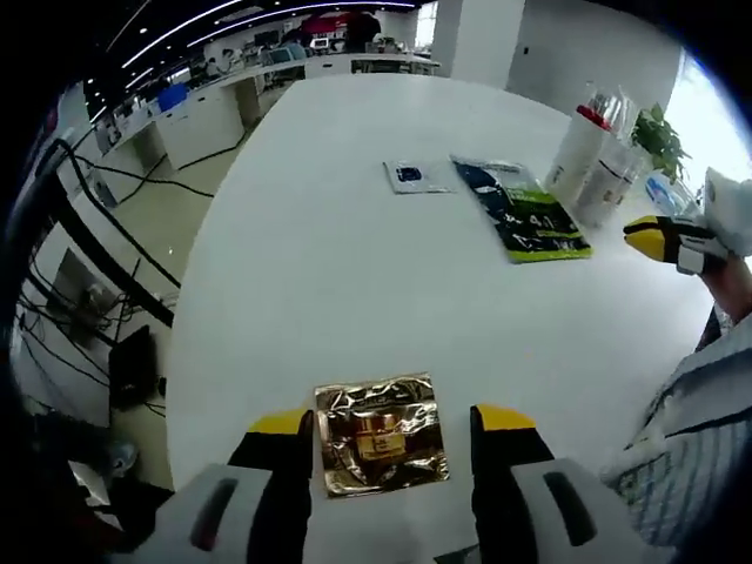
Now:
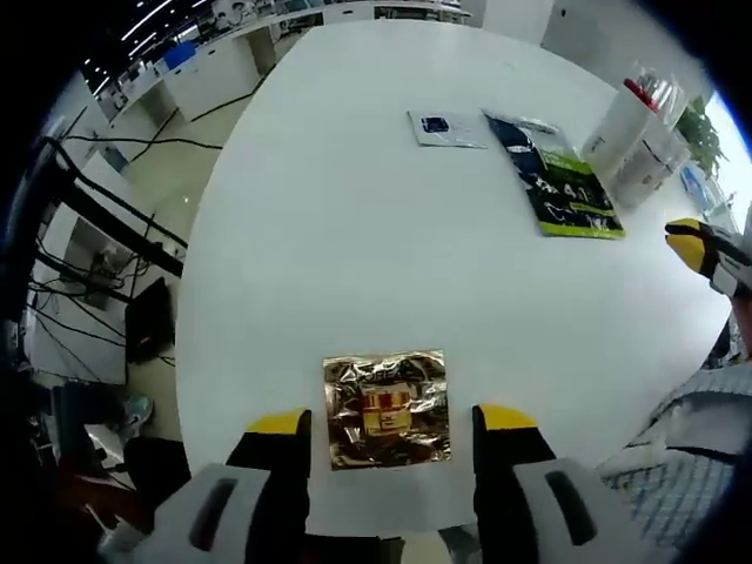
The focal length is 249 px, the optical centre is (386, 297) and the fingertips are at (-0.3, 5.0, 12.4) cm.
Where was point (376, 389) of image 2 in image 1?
[368, 414]
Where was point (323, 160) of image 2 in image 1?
[309, 208]
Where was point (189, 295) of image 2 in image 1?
[183, 331]
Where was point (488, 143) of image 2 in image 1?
[457, 187]
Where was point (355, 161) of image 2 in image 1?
[338, 209]
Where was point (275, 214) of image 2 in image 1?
[266, 256]
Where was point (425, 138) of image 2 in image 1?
[401, 186]
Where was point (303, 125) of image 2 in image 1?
[290, 175]
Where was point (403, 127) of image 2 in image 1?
[380, 177]
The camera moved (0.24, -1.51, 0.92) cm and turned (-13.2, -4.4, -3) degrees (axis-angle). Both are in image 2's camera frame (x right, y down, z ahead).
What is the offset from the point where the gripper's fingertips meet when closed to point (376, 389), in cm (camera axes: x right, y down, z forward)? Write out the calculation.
Same point in image 1: (368, 414)
Lens distortion: too large to triangulate
Estimated depth: about 11.9 cm
Right of the camera: about -0.5 cm
Down from the camera: about 4.7 cm
From the fingertips = (right, down, depth) - fingertips = (-0.5, 4.7, 11.9) - (-0.3, 5.0, 12.4) = (-0.2, -0.3, -0.5) cm
Is that point where the fingertips would close? yes
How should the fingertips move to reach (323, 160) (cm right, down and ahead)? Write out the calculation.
Same point in image 1: (309, 208)
Lens distortion: too large to triangulate
Estimated depth: about 16.5 cm
Right of the camera: about -4.8 cm
Down from the camera: about -10.5 cm
From the fingertips = (right, down, depth) - fingertips = (-4.8, -10.5, 16.5) - (-0.3, 5.0, 12.4) = (-4.5, -15.5, 4.1) cm
Is that point where the fingertips would close? no
